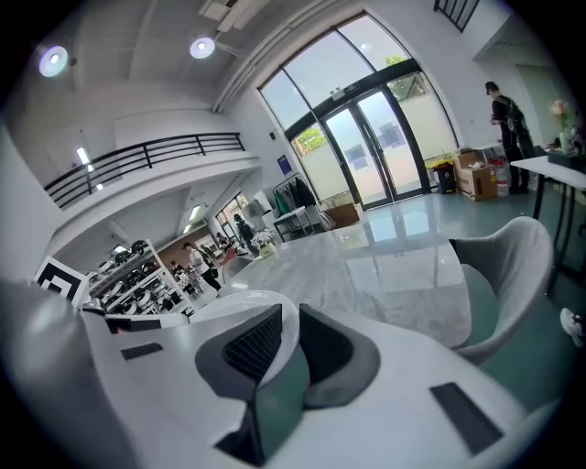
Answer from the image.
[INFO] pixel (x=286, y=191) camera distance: 340.3 centimeters.
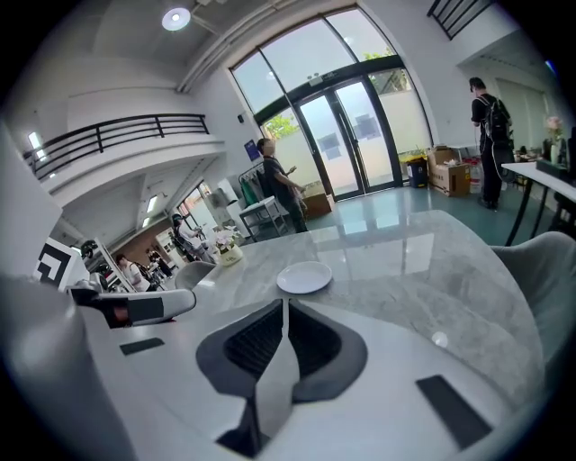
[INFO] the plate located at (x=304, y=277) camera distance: 40.1 centimeters.
